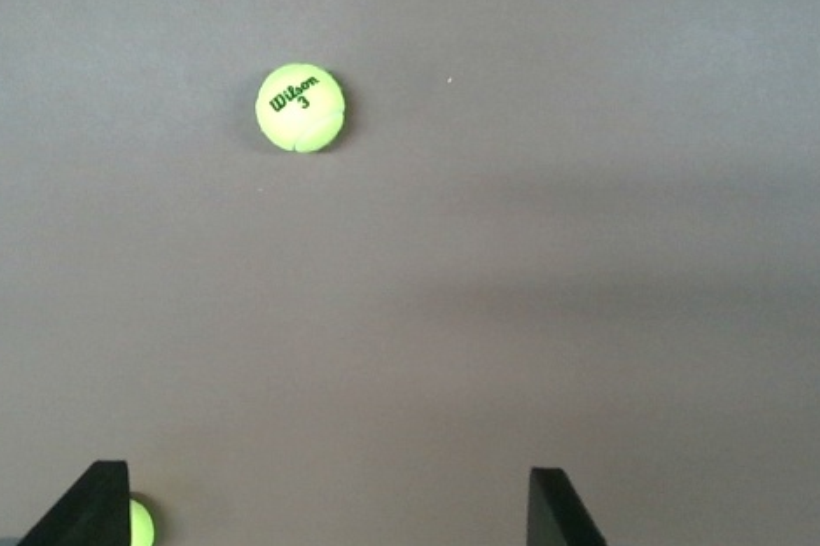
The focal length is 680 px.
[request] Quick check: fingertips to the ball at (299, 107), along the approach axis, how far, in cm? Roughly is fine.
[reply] approx. 36 cm
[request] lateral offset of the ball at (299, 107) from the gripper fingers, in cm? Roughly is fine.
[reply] 4 cm left
